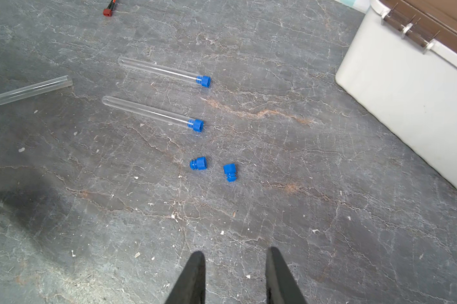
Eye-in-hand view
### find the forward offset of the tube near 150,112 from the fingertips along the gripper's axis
25.6 cm.

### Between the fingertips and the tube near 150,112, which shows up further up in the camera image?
The tube near 150,112.

